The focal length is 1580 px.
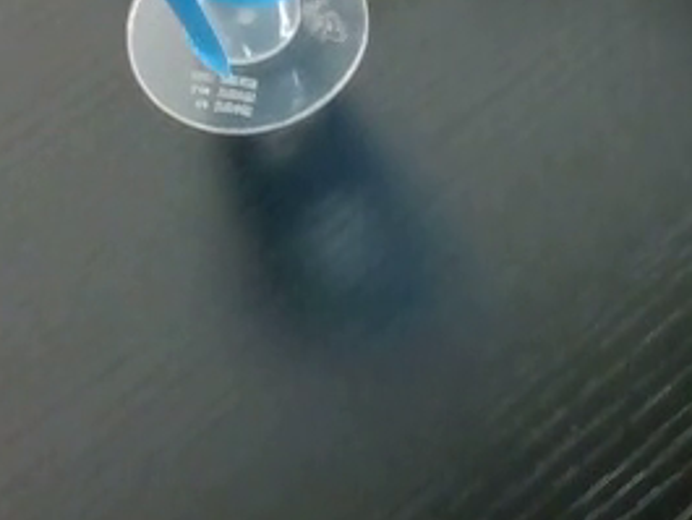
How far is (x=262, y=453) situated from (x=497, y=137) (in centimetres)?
8.2

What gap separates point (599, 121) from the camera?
1.073 feet

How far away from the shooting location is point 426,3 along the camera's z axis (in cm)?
34.6

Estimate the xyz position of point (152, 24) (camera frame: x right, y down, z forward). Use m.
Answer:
(-0.042, -0.052, 0.352)

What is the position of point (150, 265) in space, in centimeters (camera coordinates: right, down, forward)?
(-4.0, 0.1, 32.7)

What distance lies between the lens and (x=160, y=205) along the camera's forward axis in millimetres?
333

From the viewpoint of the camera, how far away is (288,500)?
0.300 metres

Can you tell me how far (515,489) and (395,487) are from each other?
2.3cm

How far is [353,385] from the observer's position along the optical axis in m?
0.308

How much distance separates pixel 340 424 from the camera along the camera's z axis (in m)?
0.305

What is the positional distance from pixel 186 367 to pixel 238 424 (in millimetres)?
17

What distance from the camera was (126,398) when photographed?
314 millimetres

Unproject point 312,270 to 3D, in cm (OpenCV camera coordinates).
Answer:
(-0.7, 0.2, 32.1)

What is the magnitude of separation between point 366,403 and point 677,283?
65mm

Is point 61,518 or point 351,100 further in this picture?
point 351,100

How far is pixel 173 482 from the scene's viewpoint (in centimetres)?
30.5

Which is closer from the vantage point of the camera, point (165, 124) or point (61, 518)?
point (61, 518)

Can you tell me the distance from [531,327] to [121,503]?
0.279 feet

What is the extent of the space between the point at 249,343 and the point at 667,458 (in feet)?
0.277

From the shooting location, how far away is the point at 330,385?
1.013ft
